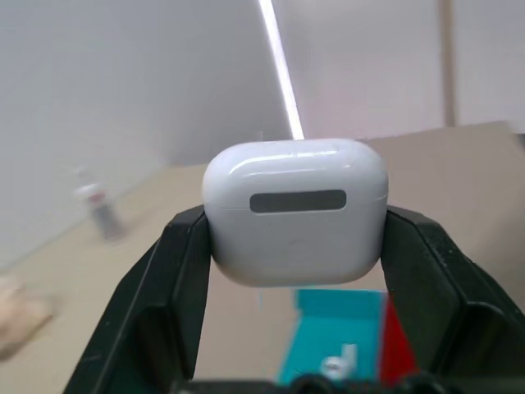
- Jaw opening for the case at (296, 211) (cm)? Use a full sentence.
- The real width of the case at (296, 211) is roughly 4.8 centimetres.
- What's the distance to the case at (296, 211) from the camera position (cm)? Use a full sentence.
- From the viewpoint of this photo, the case at (296, 211) is 8.4 centimetres away.
